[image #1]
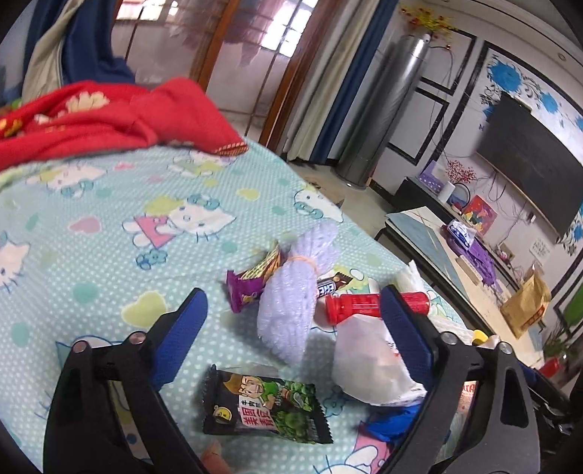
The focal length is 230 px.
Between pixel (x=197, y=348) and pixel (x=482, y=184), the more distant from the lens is pixel (x=482, y=184).
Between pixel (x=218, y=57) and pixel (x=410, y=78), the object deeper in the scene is pixel (x=410, y=78).
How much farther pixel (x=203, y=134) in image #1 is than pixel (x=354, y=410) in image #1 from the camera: 20.2 cm.
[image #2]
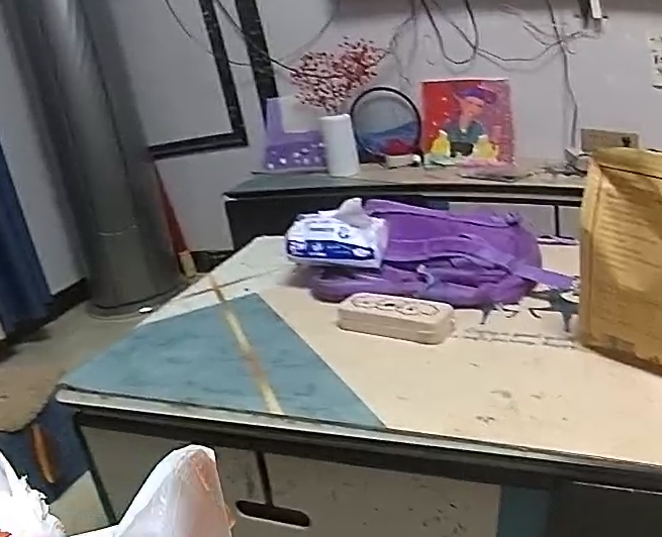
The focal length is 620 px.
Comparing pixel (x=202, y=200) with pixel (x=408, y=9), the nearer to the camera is pixel (x=408, y=9).
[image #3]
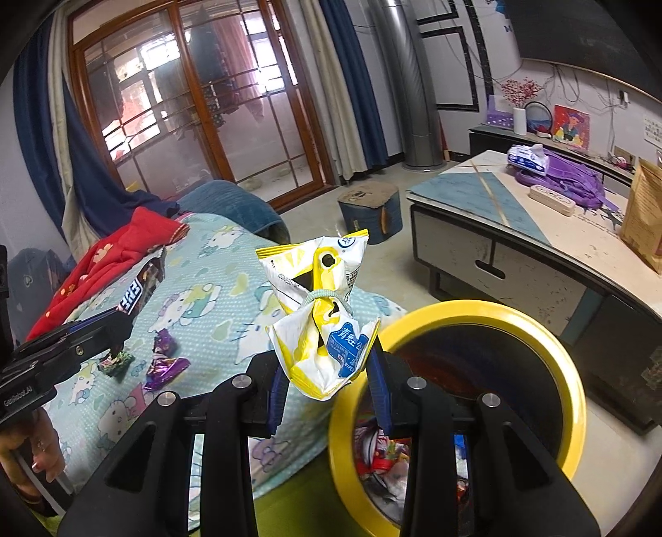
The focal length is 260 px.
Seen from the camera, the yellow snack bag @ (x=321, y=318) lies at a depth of 10.6 cm.
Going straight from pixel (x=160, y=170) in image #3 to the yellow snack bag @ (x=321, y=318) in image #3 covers 194.9 cm.
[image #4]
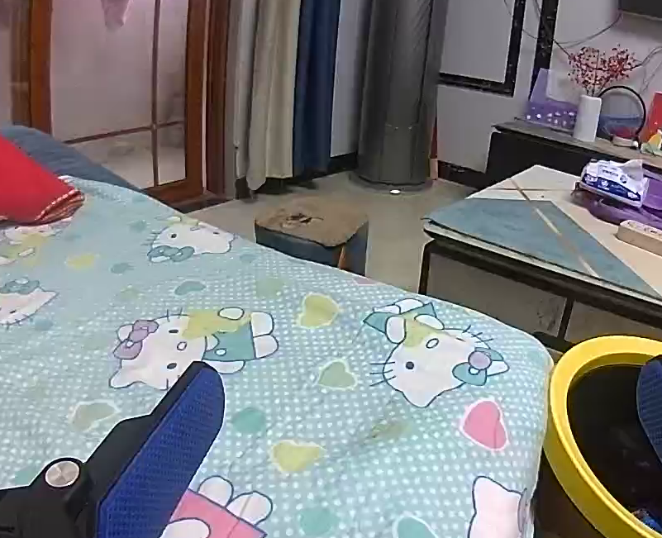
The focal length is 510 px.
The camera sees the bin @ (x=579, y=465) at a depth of 27.9 cm.
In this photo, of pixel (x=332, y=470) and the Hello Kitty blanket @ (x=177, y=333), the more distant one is the Hello Kitty blanket @ (x=177, y=333).
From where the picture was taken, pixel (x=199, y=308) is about 39.8 cm away.
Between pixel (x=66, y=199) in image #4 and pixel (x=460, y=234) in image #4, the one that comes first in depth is pixel (x=66, y=199) in image #4.
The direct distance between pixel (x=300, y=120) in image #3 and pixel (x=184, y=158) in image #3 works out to 99.2 cm.
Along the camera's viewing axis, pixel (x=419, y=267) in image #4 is 177.3 cm out.
